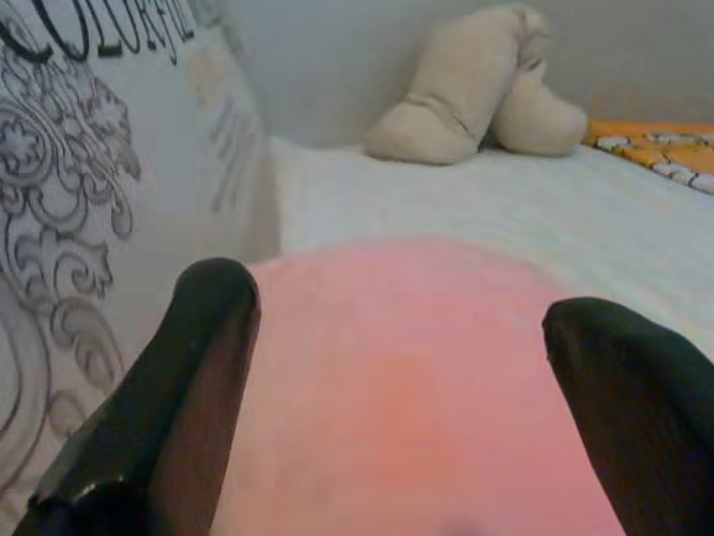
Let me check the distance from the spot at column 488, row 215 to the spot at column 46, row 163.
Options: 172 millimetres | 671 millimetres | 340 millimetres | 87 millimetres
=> 671 millimetres
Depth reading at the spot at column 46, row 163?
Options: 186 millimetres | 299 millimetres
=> 186 millimetres
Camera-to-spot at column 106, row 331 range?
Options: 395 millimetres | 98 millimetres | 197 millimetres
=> 197 millimetres
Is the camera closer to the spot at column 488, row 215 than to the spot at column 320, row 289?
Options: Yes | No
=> No
